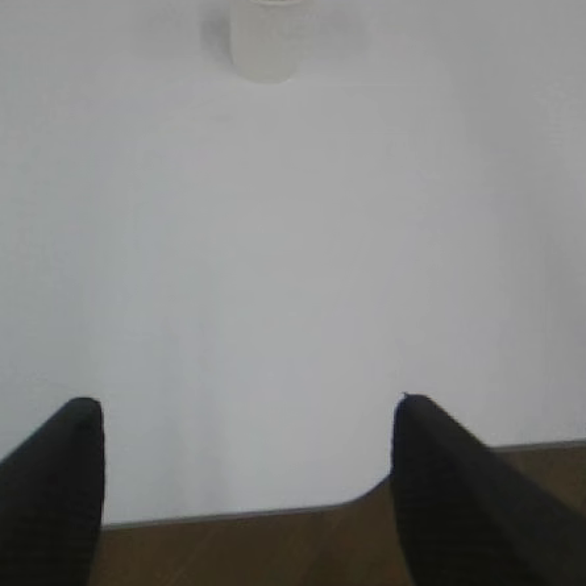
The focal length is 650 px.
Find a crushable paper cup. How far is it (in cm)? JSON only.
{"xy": [270, 9], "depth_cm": 44.9}
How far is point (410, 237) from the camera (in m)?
0.437
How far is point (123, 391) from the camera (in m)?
0.372
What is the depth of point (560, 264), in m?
0.433
